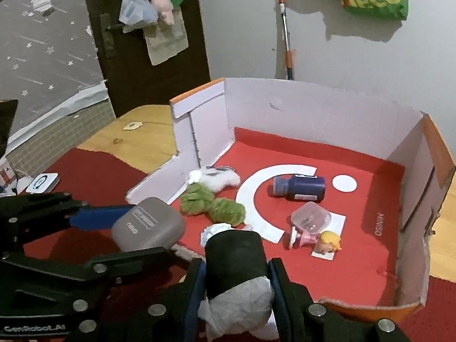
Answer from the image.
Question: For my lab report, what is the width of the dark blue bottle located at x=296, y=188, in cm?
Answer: Close to 2.7 cm.

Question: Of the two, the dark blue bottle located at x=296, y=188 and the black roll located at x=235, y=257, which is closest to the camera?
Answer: Looks like the black roll.

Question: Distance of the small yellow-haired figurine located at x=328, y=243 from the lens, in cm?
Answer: It's 17.9 cm away.

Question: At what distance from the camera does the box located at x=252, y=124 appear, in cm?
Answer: Around 30.9 cm.

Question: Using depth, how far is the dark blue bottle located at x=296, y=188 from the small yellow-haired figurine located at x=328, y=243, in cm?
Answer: That's roughly 7.3 cm.

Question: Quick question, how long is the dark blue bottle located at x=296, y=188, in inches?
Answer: My estimate is 2.1 in.

